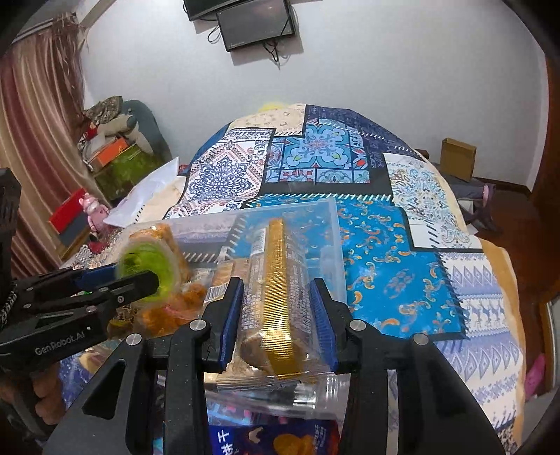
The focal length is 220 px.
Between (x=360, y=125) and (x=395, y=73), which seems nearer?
(x=360, y=125)

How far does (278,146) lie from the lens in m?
0.411

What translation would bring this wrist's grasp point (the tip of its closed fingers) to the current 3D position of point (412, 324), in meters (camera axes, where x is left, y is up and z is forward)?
(-0.115, -0.041, 0.014)

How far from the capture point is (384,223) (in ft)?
0.806

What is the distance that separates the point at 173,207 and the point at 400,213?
390mm

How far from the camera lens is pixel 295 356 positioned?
0.077 metres

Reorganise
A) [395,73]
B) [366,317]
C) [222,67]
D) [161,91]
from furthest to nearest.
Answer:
[161,91] > [222,67] > [395,73] > [366,317]

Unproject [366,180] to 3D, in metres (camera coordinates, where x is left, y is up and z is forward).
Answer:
(-0.158, 0.089, 0.340)

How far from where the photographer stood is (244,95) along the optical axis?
1115 millimetres

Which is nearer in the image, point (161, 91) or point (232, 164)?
point (232, 164)

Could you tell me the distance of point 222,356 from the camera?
0.215 feet

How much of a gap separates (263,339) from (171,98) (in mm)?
1642

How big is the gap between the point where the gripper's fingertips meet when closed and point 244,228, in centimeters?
16.1

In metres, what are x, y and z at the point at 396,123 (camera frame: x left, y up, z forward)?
(-0.713, 0.638, 1.002)

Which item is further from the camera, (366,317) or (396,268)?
(396,268)

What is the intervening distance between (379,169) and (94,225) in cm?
116.1

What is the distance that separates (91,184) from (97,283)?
176.4cm

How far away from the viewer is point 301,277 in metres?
0.109

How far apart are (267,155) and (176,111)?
129.8 cm

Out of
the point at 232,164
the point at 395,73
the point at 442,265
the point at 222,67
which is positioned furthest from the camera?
the point at 222,67

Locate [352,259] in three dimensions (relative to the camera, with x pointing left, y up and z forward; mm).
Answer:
(-83, -28, 217)

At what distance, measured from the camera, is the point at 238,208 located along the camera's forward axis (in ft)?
1.028

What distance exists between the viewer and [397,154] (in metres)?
0.367

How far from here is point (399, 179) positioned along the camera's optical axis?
1.069 feet

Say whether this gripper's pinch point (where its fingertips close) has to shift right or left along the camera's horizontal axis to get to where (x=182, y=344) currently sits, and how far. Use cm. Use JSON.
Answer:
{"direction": "left", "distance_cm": 3.3}

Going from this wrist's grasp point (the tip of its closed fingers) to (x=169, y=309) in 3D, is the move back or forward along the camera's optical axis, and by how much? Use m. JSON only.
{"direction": "forward", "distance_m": 0.033}

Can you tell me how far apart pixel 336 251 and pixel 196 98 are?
4.833ft
